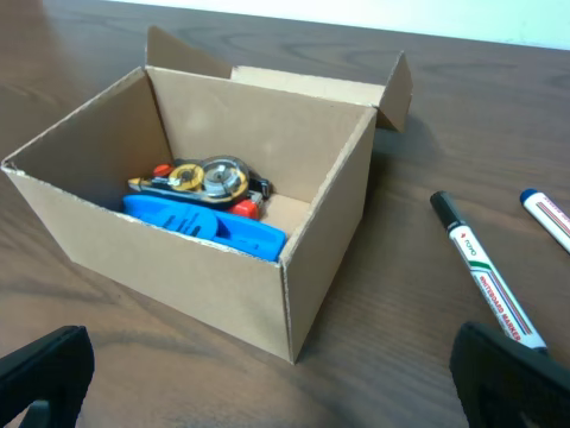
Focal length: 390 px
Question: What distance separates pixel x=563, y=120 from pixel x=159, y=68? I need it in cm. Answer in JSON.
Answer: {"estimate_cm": 38.1}

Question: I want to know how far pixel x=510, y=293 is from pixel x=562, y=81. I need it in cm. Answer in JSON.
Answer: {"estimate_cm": 32.3}

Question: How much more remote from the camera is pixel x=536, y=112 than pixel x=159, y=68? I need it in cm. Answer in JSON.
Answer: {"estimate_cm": 10.4}

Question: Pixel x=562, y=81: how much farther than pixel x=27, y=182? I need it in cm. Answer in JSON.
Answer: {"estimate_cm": 22.3}

